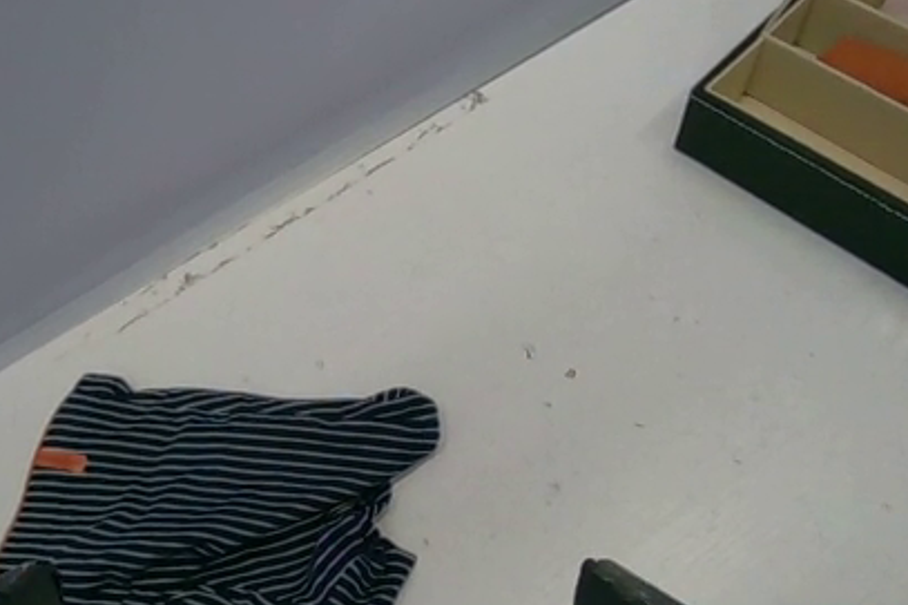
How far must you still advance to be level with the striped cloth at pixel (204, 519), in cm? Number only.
19.3

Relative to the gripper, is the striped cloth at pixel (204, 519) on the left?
Yes.

